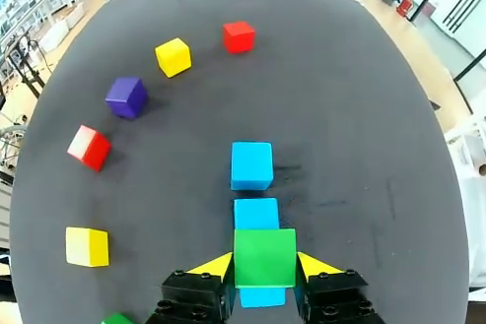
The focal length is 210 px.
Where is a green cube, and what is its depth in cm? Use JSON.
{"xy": [264, 257], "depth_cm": 9.6}
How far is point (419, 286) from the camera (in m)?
0.175
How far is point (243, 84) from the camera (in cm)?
20.7
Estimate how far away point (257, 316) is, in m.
0.143
